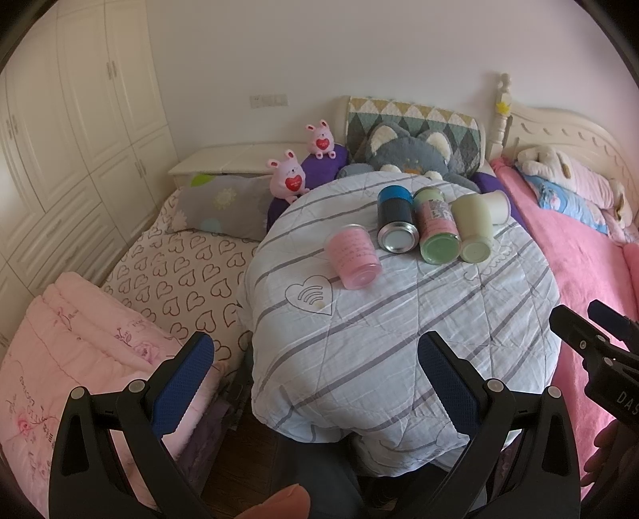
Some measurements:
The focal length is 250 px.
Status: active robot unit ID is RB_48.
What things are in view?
Cups, cans, plush toys, pillows, beds, white cabinets, a striped cover and black grippers.
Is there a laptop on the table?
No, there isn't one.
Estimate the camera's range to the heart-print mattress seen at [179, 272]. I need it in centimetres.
96.7 cm
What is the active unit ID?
The active robot unit ID is RB_48.
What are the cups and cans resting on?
They are resting on a white quilted cover with grey stripes.
